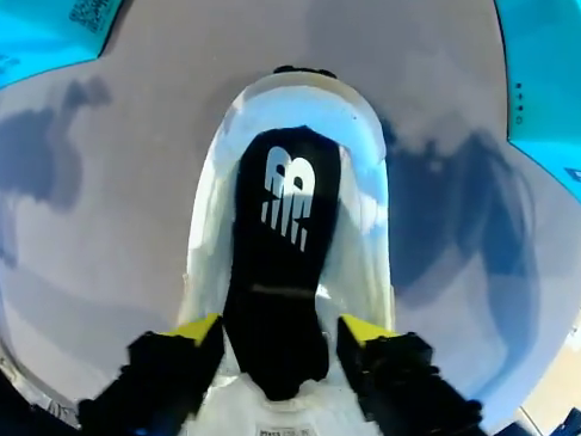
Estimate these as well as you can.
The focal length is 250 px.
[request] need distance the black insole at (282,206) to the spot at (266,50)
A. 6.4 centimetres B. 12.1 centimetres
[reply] B
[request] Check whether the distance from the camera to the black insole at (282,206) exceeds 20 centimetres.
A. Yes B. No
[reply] B
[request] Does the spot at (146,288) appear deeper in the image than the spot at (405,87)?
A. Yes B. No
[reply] A
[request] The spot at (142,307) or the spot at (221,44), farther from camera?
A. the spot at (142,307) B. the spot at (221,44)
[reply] A
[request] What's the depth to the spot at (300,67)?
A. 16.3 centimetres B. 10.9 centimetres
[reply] A
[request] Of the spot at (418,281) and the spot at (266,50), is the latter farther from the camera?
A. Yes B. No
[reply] B
